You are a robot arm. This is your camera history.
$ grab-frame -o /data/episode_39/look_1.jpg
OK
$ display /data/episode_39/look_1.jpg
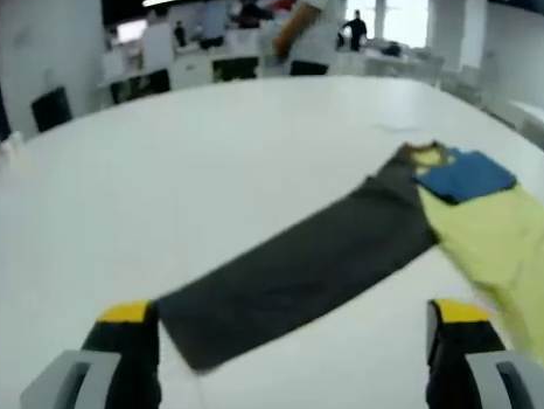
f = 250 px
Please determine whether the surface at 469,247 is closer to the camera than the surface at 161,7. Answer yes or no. Yes.
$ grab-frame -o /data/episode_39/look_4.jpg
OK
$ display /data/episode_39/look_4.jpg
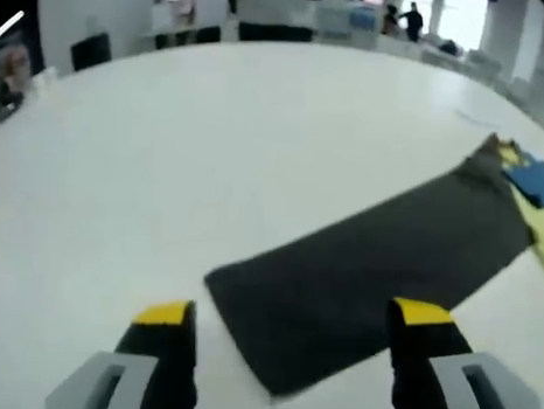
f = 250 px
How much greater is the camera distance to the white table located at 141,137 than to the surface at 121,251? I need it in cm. Roughly 11.3 centimetres.
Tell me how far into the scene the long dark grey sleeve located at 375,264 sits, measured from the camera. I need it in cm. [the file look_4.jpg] Roughly 15.6 centimetres.
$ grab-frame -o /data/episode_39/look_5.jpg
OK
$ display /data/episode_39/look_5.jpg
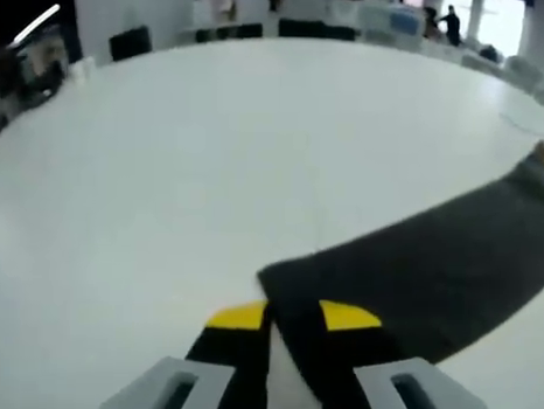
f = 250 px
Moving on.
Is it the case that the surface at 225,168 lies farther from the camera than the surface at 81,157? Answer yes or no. No.
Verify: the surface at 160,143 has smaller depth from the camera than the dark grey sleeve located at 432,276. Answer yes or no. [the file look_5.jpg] No.
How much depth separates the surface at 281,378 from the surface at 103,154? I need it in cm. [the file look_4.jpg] Roughly 14.1 centimetres.
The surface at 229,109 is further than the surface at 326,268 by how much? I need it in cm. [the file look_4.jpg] Roughly 16.7 centimetres.
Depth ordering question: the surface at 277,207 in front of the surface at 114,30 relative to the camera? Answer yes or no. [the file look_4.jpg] Yes.
